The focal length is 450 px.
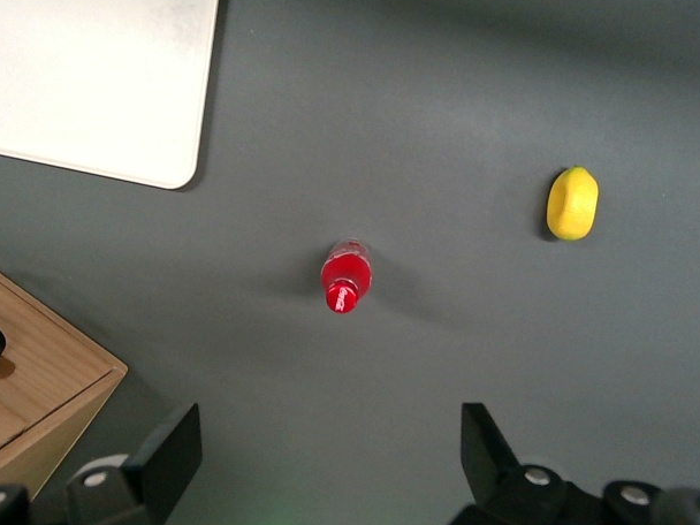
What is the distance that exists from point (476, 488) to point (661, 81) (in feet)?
1.947

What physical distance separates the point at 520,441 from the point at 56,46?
79.0cm

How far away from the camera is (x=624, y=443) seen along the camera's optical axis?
0.612m

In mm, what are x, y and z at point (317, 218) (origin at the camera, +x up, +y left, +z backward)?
(57, 42, -567)

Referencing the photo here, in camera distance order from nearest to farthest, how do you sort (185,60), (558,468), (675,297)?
(185,60), (675,297), (558,468)

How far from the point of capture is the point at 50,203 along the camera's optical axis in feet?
1.881

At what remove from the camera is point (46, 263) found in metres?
0.590

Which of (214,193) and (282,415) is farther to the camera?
(282,415)

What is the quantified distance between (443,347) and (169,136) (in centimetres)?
44.5

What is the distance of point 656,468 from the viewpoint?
24.31 inches

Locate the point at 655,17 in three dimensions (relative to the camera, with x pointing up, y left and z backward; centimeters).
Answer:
(28.6, -35.7, -50.9)

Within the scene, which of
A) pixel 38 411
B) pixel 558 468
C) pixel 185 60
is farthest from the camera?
pixel 558 468

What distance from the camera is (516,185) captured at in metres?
0.550

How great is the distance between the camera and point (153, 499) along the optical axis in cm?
11.1

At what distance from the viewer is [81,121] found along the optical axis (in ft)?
1.807

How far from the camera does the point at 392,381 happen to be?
0.606 meters

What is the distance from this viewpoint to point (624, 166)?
21.30 inches

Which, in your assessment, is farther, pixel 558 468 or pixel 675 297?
pixel 558 468

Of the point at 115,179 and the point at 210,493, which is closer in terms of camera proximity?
the point at 115,179

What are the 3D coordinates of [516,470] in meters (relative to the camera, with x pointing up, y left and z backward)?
(-0.048, -0.038, -0.101)

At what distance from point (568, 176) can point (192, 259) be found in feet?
1.567

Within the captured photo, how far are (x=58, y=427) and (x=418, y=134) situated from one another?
20.75 inches

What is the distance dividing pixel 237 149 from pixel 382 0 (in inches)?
9.71
